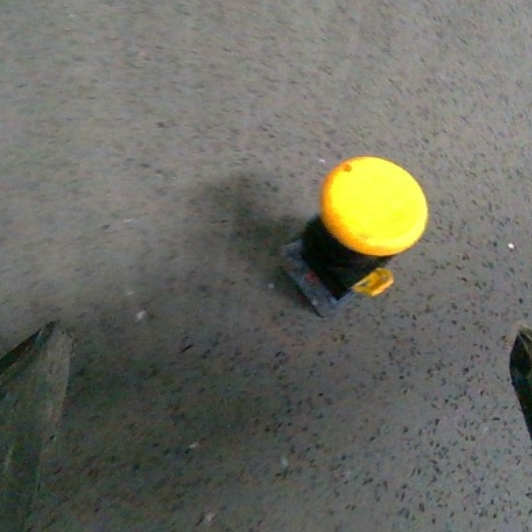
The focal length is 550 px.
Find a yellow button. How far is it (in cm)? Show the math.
Position in the image: (374, 203)
Edge pixels: (321, 206), (427, 206)
Size in the image = 427 − 321 = 106 px
Actual size ≈ 3.5 cm
Distance from the camera = focal length × actual size ÷ size in the image = 550 × 3.5 ÷ 106 = 18.2 cm
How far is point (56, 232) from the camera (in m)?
0.236
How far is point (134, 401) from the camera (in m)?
0.205
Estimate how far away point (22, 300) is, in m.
0.220
